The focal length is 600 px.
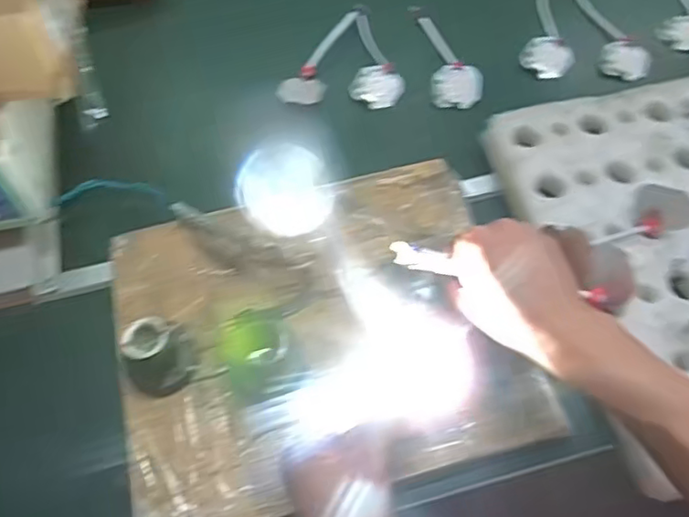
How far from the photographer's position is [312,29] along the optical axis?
1231 mm

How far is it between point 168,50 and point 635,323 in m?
1.00

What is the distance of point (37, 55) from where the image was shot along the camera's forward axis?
1.542 ft

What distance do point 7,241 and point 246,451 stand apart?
312 millimetres

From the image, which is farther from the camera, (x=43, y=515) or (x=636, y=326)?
(x=43, y=515)

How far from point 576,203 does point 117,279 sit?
42.1 cm

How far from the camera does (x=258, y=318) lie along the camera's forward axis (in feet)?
1.65

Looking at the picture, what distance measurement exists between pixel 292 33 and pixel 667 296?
37.89 inches

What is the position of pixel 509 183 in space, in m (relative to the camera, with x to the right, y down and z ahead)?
(0.159, -0.073, 0.575)

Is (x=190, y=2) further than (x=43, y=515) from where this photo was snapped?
Yes

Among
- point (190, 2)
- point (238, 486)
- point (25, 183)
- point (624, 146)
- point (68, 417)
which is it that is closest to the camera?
point (238, 486)

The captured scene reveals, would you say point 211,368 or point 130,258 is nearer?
point 211,368

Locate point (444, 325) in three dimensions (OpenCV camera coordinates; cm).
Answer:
(8.6, 5.8, 51.2)

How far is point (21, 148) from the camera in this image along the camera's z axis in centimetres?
49.8

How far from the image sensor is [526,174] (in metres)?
0.56

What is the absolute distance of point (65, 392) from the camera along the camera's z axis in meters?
0.63

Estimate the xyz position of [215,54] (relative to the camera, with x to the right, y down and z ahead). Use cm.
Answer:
(-26.4, -41.7, 121.8)

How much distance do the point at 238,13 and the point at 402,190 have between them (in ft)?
2.65

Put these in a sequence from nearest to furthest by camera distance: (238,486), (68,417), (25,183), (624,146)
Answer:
(238,486)
(25,183)
(624,146)
(68,417)

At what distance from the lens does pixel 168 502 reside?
0.43 metres

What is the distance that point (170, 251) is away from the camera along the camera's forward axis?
1.801 ft

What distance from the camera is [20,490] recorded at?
57.2cm

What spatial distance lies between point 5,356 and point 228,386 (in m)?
0.26
